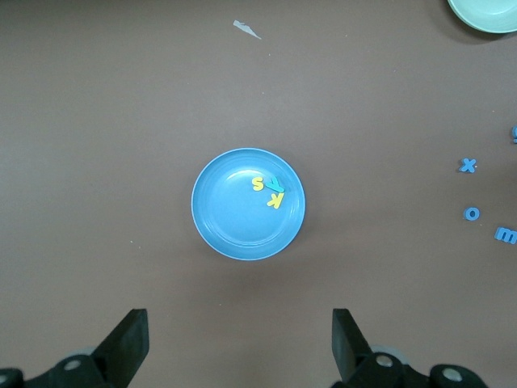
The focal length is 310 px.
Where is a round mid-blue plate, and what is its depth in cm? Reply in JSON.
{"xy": [248, 197], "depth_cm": 56.0}
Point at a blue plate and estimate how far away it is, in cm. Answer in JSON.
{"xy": [494, 16], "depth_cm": 53.1}
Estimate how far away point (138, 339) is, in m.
0.138
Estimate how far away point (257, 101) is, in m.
0.550
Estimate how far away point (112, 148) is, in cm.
55.9
